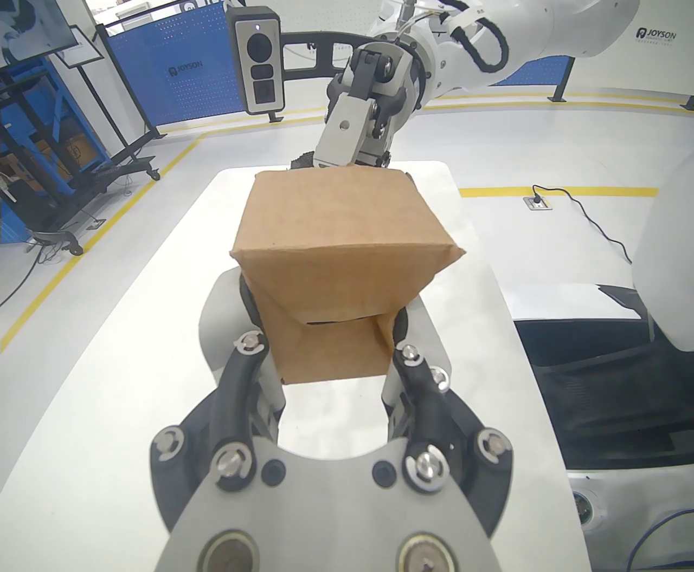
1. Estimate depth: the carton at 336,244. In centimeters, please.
8 cm
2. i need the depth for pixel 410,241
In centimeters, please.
9 cm
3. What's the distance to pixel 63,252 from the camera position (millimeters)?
1695 mm
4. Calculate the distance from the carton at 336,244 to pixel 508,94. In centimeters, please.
360 cm
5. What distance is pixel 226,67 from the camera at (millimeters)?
2512 mm
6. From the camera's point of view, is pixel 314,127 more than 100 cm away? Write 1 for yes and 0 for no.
1
